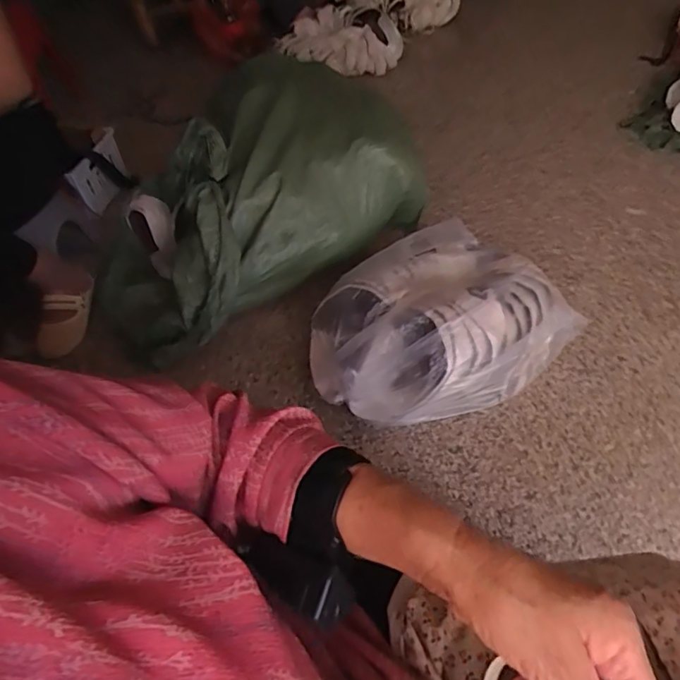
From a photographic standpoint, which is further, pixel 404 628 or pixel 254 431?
pixel 404 628

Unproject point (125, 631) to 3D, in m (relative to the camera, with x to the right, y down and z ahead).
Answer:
(-0.090, 0.123, 0.216)

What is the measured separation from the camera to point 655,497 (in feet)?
2.716

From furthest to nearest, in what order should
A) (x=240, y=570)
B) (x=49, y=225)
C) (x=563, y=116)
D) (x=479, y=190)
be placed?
(x=563, y=116), (x=479, y=190), (x=49, y=225), (x=240, y=570)

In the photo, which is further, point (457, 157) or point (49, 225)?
point (457, 157)

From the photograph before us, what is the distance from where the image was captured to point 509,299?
88.7cm

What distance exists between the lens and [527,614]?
0.787 feet

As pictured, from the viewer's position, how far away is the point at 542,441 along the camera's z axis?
35.65 inches

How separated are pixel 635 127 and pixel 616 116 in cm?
6.0

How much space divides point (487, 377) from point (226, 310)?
1.787 ft

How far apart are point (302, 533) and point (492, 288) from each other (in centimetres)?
66.2

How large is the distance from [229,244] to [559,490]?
0.725 m

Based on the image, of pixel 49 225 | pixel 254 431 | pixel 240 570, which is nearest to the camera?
pixel 240 570

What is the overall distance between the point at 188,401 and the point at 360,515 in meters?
0.134

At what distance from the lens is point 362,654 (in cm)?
35.6

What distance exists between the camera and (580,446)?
895mm

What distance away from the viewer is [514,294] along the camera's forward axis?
2.926ft

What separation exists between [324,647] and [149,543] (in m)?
0.172

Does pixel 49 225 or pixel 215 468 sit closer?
pixel 215 468

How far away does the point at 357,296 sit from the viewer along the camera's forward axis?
0.920 metres

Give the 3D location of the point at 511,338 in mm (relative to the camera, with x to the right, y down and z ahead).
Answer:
(290, -3, 870)

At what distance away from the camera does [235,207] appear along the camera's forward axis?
0.985 metres

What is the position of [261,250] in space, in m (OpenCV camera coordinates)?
(-0.152, -0.172, 0.993)
